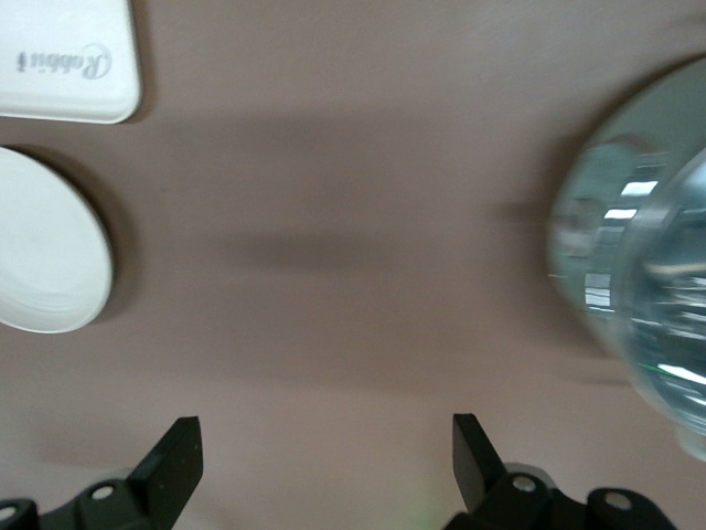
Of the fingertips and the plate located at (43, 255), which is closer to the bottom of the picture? the fingertips
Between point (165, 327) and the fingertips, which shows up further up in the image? point (165, 327)
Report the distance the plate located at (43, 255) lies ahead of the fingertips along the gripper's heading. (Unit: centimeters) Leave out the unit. 29.1
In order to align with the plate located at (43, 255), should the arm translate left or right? left
